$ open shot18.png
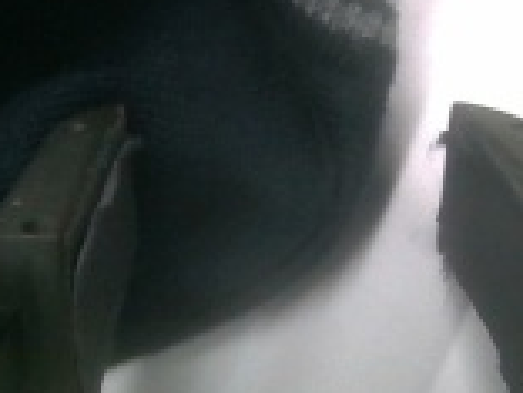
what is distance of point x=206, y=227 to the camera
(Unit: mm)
103

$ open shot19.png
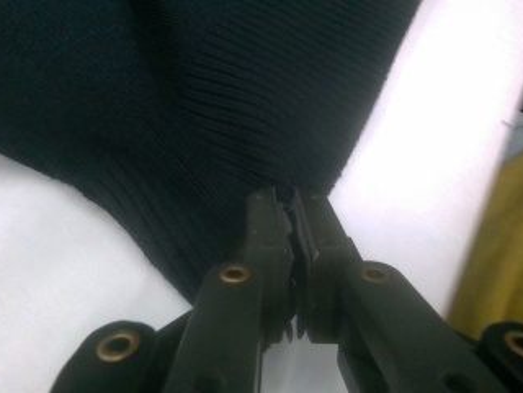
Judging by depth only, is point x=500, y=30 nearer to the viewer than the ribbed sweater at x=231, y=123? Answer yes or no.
No

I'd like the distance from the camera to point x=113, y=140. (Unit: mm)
134

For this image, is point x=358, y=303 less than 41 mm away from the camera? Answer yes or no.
No

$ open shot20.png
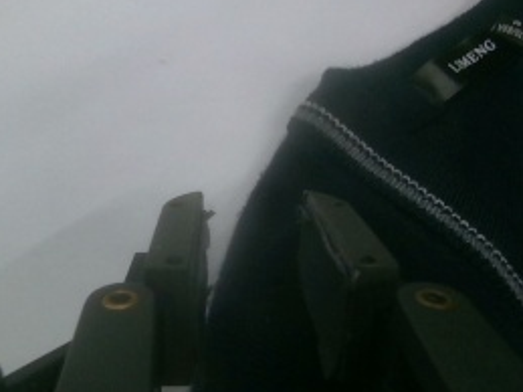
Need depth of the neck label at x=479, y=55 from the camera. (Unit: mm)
185

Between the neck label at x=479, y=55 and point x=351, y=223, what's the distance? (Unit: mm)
132

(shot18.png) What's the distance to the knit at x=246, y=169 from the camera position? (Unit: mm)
101

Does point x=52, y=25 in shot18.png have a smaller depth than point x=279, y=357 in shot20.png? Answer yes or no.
No

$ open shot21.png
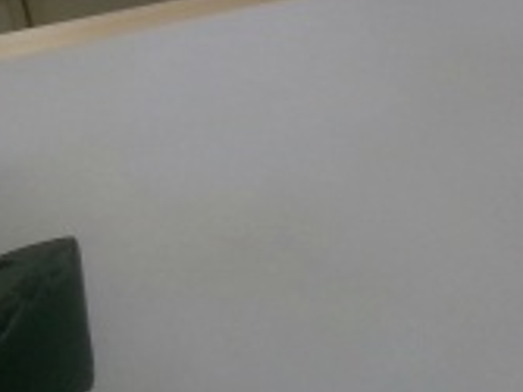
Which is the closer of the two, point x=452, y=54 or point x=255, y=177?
point x=255, y=177

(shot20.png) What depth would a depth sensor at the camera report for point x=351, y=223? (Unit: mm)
90

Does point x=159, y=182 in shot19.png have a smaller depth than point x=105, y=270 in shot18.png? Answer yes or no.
No

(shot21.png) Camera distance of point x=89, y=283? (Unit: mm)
258

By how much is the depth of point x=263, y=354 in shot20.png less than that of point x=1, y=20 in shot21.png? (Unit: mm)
1408

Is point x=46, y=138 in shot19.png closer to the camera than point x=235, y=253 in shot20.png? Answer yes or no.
No

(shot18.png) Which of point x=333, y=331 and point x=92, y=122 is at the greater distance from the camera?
point x=333, y=331

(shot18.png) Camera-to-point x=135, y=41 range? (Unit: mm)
120

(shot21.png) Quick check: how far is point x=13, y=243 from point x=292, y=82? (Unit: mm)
187

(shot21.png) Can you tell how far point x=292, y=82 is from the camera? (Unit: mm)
399

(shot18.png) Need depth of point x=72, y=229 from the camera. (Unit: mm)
73

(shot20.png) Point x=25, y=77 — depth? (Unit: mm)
141

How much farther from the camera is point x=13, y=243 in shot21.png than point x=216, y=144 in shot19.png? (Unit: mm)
140

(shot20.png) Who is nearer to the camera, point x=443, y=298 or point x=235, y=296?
point x=443, y=298

